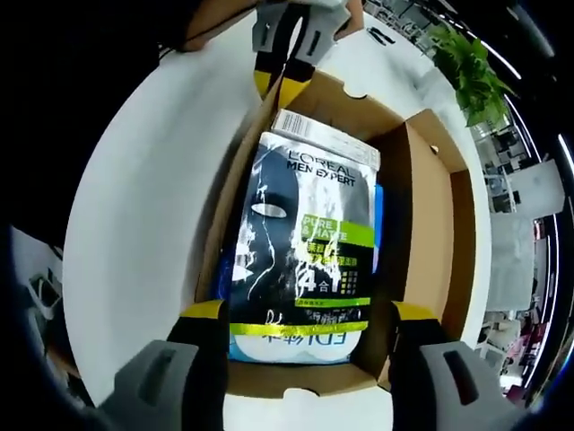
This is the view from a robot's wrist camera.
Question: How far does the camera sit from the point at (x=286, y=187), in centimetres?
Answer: 14.7

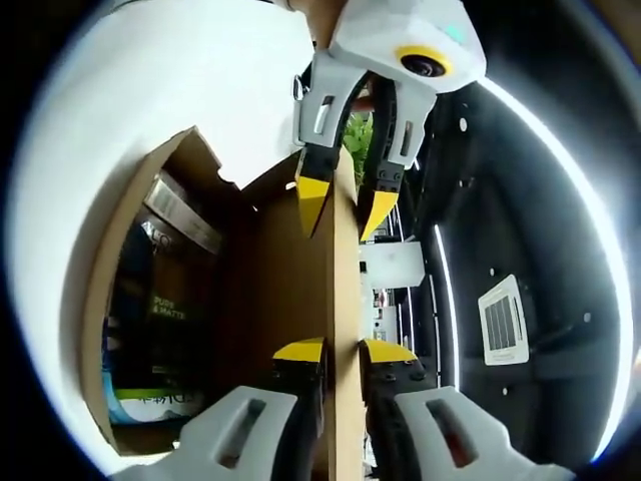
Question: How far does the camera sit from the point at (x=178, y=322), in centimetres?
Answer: 15.5

